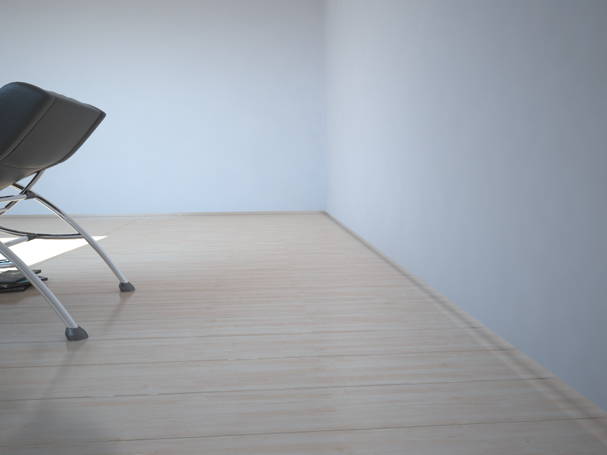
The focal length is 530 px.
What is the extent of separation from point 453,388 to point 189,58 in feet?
19.5

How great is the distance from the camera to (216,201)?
678 centimetres

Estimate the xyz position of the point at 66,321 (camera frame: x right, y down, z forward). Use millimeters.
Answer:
(-889, 354, 1969)

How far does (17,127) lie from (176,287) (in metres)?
1.19

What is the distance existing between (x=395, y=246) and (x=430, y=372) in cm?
169

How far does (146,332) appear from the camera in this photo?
205cm

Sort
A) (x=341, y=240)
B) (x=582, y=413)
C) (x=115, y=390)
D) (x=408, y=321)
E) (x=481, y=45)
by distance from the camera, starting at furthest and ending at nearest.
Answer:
(x=341, y=240) → (x=408, y=321) → (x=481, y=45) → (x=115, y=390) → (x=582, y=413)

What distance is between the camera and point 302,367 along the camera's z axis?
5.54 ft

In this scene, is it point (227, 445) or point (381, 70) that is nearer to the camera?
point (227, 445)

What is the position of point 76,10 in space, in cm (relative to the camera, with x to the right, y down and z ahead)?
(-275, -263, 637)

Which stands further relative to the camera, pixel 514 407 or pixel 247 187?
pixel 247 187

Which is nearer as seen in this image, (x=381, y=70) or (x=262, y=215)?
(x=381, y=70)

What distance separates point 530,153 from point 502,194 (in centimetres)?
22

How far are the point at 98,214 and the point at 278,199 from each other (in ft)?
7.51

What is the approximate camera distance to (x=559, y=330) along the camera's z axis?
1486 millimetres

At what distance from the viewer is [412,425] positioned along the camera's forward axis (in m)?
1.31

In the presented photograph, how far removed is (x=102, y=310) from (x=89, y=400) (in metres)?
0.96

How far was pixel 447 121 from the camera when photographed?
2345 millimetres

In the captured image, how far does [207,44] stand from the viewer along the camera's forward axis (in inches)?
258

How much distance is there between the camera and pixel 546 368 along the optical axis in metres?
1.55

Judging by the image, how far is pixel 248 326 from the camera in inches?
83.7

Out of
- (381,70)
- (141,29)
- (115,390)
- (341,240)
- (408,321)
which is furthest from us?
(141,29)

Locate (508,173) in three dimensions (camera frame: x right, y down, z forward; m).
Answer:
(0.69, -0.18, 1.77)
